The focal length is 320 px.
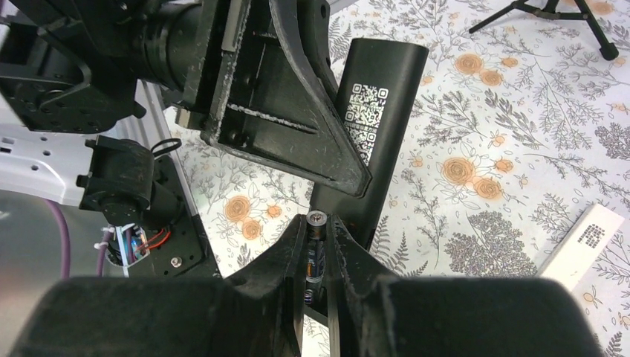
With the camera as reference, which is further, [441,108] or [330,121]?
[441,108]

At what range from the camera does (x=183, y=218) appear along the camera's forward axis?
0.461 metres

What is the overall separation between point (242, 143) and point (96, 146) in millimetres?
264

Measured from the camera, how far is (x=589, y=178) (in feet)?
1.232

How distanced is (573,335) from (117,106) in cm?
27.0

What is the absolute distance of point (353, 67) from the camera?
159 millimetres

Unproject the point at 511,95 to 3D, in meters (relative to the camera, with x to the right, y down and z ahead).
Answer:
(0.270, -0.121, 0.444)

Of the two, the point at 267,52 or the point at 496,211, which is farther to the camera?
the point at 496,211

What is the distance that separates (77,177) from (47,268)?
26.6cm

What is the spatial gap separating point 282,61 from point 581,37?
0.517 metres

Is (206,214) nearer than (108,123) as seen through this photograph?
No

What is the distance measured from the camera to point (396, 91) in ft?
0.487

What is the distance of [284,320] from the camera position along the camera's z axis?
0.068m

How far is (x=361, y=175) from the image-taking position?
0.151 meters

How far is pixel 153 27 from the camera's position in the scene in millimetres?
193

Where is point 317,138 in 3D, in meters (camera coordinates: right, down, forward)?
(0.000, -0.021, 0.159)

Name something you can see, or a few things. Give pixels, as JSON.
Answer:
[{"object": "battery", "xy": [313, 249]}]

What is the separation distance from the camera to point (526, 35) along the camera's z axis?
1.582 feet
